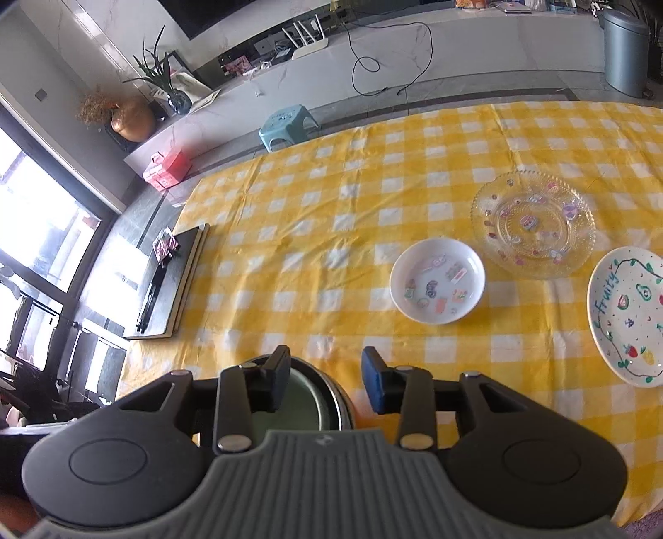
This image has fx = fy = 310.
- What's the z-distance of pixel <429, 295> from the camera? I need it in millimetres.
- 296 mm, roughly.
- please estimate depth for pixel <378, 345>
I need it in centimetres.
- Close to 29.7 cm.
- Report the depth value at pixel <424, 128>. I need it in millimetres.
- Its depth is about 429 mm.
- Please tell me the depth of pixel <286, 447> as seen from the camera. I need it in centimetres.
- Roughly 5.4 cm from the viewpoint.
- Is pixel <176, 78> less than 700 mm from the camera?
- no
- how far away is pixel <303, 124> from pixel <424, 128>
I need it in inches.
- Approximately 39.5 in.
